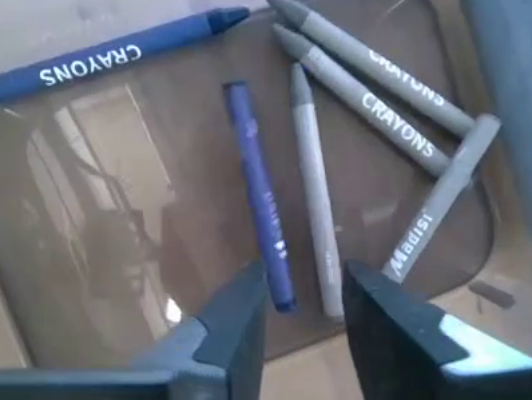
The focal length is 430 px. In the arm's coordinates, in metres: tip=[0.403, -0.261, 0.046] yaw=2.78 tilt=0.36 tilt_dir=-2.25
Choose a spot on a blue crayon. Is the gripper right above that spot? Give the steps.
Blue crayon: pixel (98, 59)
Going straight down, the gripper lands at: (284, 252)
Error right in the picture ≈ -0.060 m
Error up in the picture ≈ 0.063 m
Picture right, in the arm's axes = (cos(yaw), sin(yaw)) = (cos(2.78), sin(2.78)) = (-0.935, 0.354)
Picture up, in the arm's axes = (-sin(yaw), cos(yaw)) = (-0.354, -0.935)
Move = error right * picture right + error up * picture up = -0.060 * (-0.935, 0.354) + 0.063 * (-0.354, -0.935) = (0.034, -0.080) m
Target = tip + move = (0.403, -0.261) + (0.034, -0.080) = (0.437, -0.341) m
Length of the move = sqrt(0.034^2 + (-0.080)^2) = 0.087 m
Lined up (within 0.02 m)? 0.087 >= 0.02, so no
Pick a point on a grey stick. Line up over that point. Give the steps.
Grey stick: pixel (328, 260)
Going straight down, the gripper lands at: (284, 252)
Error right in the picture ≈ 0.015 m
Error up in the picture ≈ -0.002 m
Picture right, in the arm's axes = (cos(yaw), sin(yaw)) = (cos(2.78), sin(2.78)) = (-0.935, 0.354)
Picture up, in the arm's axes = (-sin(yaw), cos(yaw)) = (-0.354, -0.935)
Move = error right * picture right + error up * picture up = 0.015 * (-0.935, 0.354) + (-0.002) * (-0.354, -0.935) = (-0.013, 0.007) m
Target = tip + move = (0.403, -0.261) + (-0.013, 0.007) = (0.390, -0.254) m
Length of the move = sqrt((-0.013)^2 + 0.007^2) = 0.015 m
Lined up before moving (within 0.02 m)? 0.015 < 0.02, so yes
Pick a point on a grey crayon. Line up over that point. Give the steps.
Grey crayon: pixel (333, 39)
Going straight down, the gripper lands at: (284, 252)
Error right in the picture ≈ 0.015 m
Error up in the picture ≈ 0.072 m
Picture right, in the arm's axes = (cos(yaw), sin(yaw)) = (cos(2.78), sin(2.78)) = (-0.935, 0.354)
Picture up, in the arm's axes = (-sin(yaw), cos(yaw)) = (-0.354, -0.935)
Move = error right * picture right + error up * picture up = 0.015 * (-0.935, 0.354) + 0.072 * (-0.354, -0.935) = (-0.040, -0.062) m
Target = tip + move = (0.403, -0.261) + (-0.040, -0.062) = (0.363, -0.323) m
Length of the move = sqrt((-0.040)^2 + (-0.062)^2) = 0.074 m
Lined up before moving (within 0.02 m)? 0.074 >= 0.02, so no
